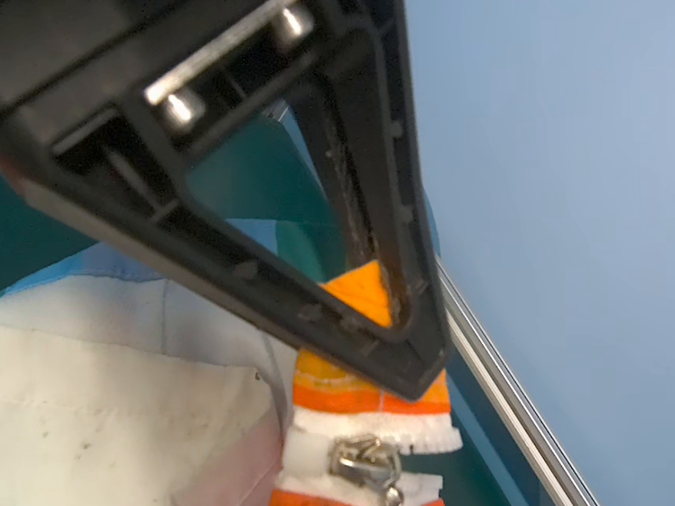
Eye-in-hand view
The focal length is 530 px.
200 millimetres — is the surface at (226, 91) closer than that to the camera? Yep.
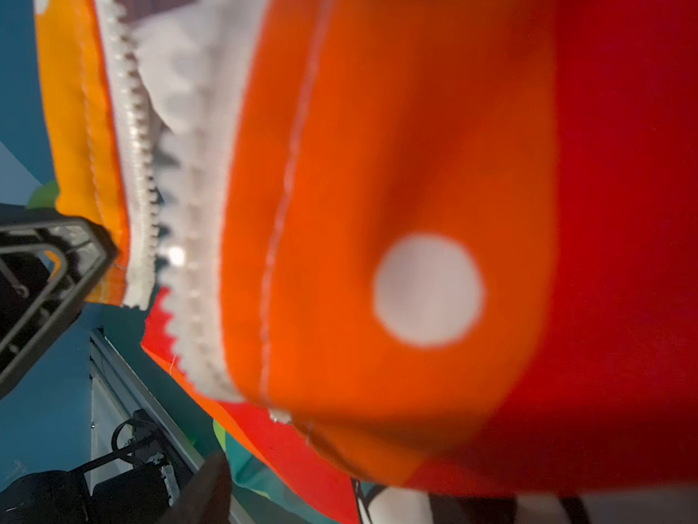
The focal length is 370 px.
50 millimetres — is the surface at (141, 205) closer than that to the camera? Nope.
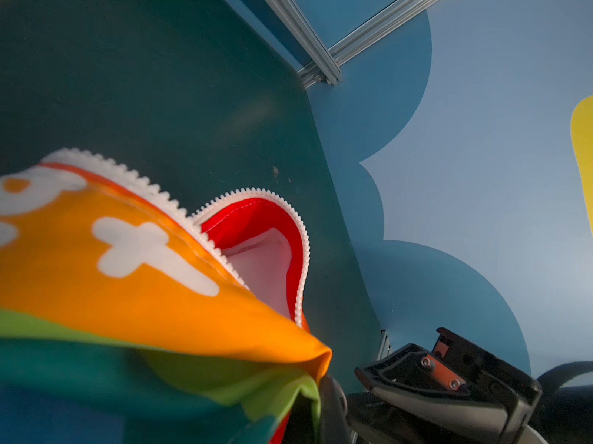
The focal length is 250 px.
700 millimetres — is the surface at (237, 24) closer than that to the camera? Yep.
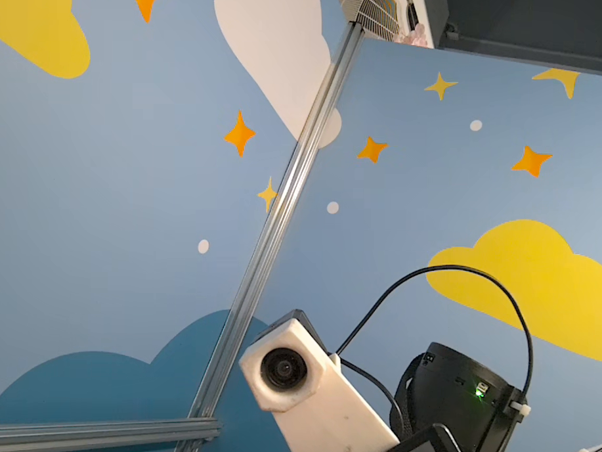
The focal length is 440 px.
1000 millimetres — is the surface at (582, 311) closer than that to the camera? Yep.
